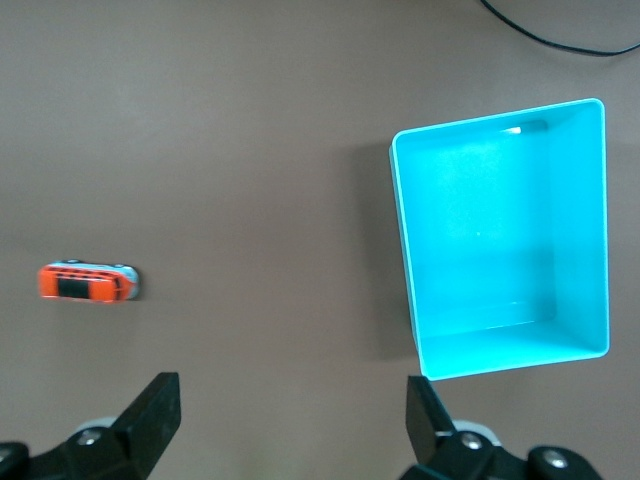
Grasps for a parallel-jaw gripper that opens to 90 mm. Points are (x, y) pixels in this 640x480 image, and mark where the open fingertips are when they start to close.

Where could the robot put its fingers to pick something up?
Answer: [[90, 250], [95, 307]]

